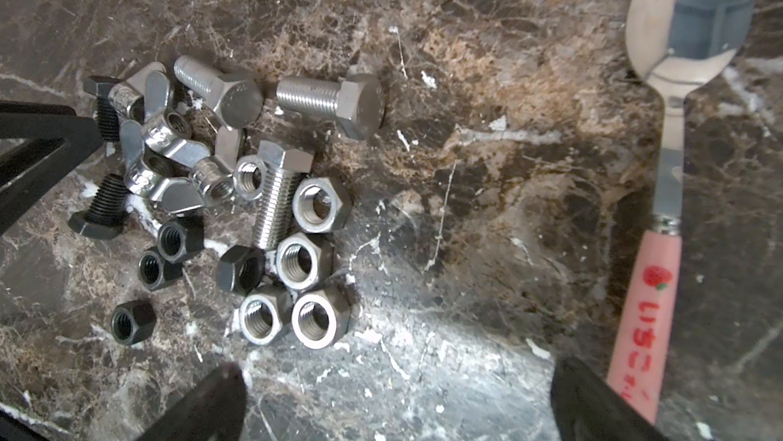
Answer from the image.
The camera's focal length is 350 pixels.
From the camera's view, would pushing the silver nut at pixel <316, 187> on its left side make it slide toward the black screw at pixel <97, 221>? no
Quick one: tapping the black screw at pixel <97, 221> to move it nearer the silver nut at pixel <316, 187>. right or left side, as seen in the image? left
